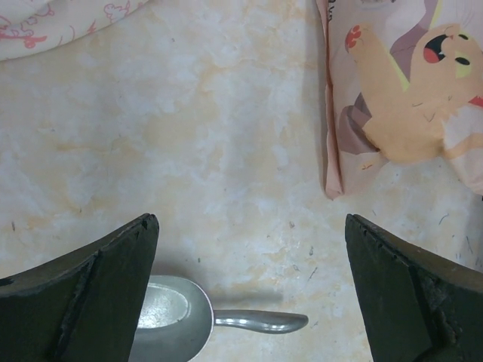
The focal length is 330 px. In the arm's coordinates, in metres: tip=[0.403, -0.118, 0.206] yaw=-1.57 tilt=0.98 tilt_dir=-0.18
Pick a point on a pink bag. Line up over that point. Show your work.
Pink bag: at (419, 97)
Going straight down, the gripper lands at: (203, 215)
Error right in the picture ~ 0.180 m
Error up in the picture ~ 0.107 m
Picture right, in the arm's axes = (cos(yaw), sin(yaw)) = (cos(-1.57), sin(-1.57)) = (0.001, -1.000)
Picture up, in the arm's axes = (-sin(yaw), cos(yaw)) = (1.000, 0.001)
Move = error right * picture right + error up * picture up = 0.180 * (0.001, -1.000) + 0.107 * (1.000, 0.001) = (0.107, -0.180) m
Goal = tip + move = (0.403, -0.118) + (0.107, -0.180) = (0.510, -0.298) m
Length of the move = sqrt(0.107**2 + (-0.180)**2) = 0.209 m
Lined up already (within 0.02 m)? 0.209 >= 0.02, so no
